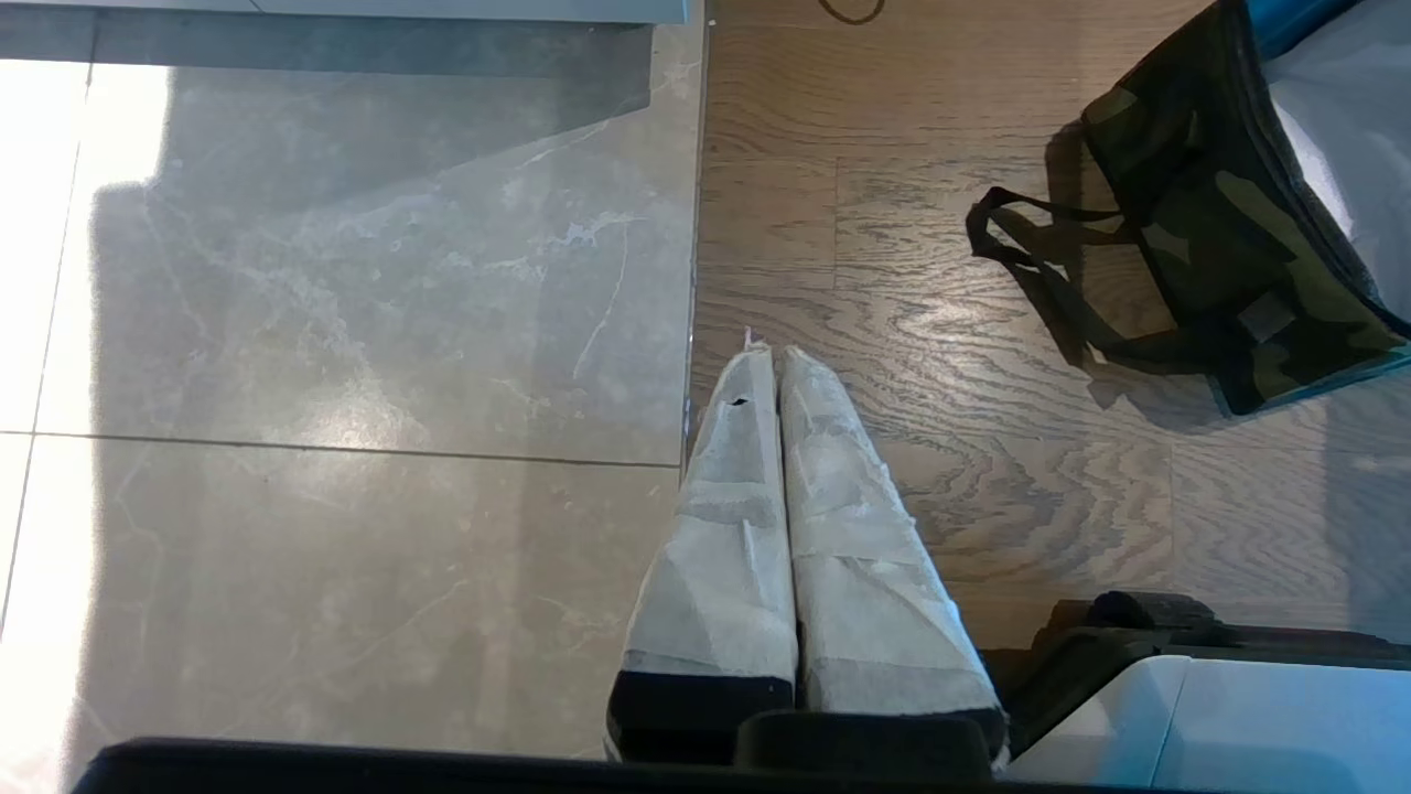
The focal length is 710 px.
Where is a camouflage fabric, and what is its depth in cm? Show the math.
Position in the image: (1251, 257)
Edges: (1154, 52), (1326, 390)
Span in the image = sqrt((1326 - 1154)^2 + (390 - 52)^2) = 379 px
Real span: about 28.7 cm
Distance = focal length * real span / span in the image = 710 * 28.7 / 379 = 53.8 cm
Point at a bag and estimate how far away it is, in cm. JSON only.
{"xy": [1247, 133], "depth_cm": 48.0}
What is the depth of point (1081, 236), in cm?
65.7
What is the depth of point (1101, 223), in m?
0.66
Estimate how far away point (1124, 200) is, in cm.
63.0
